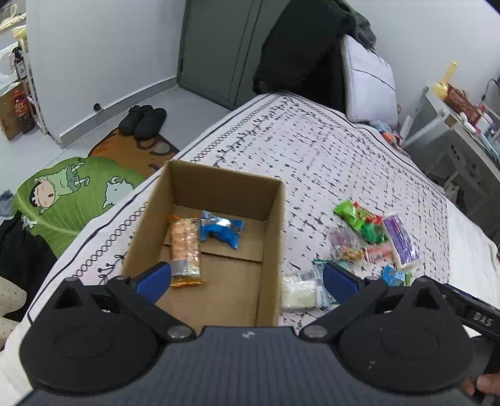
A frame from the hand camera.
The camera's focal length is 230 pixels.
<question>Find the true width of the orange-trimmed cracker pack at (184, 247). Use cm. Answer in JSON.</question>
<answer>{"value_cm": 3.7}</answer>
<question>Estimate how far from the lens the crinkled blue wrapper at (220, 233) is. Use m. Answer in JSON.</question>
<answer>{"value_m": 0.309}</answer>
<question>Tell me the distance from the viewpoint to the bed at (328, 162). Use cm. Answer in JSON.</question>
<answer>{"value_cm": 48.2}</answer>
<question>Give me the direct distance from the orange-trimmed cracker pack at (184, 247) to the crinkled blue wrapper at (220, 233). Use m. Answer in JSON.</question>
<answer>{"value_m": 0.052}</answer>
